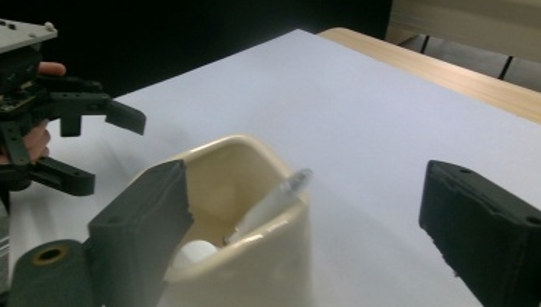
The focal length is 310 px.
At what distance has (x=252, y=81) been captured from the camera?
0.47m

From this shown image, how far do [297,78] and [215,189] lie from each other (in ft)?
0.97

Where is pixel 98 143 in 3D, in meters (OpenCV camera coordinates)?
(-0.220, -0.013, 0.402)

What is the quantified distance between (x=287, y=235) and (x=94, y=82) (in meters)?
0.28

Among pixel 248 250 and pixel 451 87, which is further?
pixel 451 87

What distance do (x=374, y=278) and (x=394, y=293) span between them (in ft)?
0.05

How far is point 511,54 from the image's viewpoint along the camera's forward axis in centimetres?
126.2

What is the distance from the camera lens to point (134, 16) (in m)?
0.74

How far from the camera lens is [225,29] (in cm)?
88.7

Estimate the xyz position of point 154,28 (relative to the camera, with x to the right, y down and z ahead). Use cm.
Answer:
(-28.5, -30.9, 77.6)

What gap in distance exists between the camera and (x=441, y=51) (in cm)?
183.0

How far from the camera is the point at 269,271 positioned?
0.15 m

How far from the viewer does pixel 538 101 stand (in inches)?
15.11

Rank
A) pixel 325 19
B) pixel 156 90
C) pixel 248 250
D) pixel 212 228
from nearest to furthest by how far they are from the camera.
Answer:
1. pixel 248 250
2. pixel 212 228
3. pixel 156 90
4. pixel 325 19

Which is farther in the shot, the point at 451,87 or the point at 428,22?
the point at 428,22

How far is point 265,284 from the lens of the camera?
0.16 meters

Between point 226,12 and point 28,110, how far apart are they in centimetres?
70.2

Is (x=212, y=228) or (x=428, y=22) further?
(x=428, y=22)

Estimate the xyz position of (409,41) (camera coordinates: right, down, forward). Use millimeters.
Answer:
(879, -710, 1962)

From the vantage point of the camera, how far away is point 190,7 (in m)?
0.80

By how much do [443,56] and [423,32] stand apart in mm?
355

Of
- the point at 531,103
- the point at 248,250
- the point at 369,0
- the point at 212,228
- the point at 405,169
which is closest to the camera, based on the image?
the point at 248,250

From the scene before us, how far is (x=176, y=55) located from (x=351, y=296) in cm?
78.1
